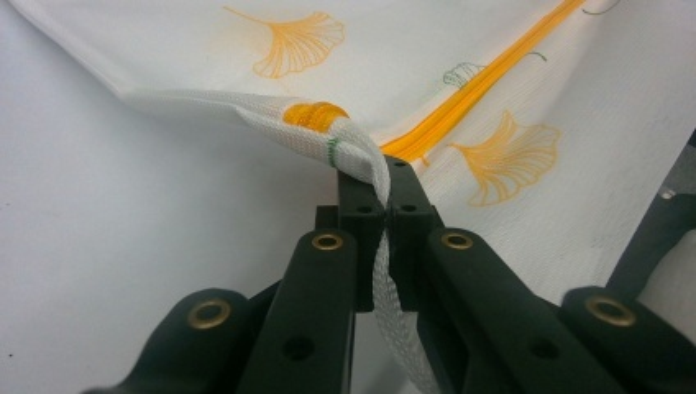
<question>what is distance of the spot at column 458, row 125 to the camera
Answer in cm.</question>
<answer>16.8 cm</answer>
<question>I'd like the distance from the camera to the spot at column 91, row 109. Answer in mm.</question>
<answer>139 mm</answer>
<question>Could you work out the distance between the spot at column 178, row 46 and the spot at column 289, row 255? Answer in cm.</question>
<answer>11.4 cm</answer>
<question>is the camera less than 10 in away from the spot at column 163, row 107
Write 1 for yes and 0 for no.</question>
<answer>1</answer>
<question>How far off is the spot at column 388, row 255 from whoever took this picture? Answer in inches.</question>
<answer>3.3 in</answer>
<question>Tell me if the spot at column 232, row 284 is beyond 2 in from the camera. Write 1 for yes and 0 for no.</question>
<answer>1</answer>
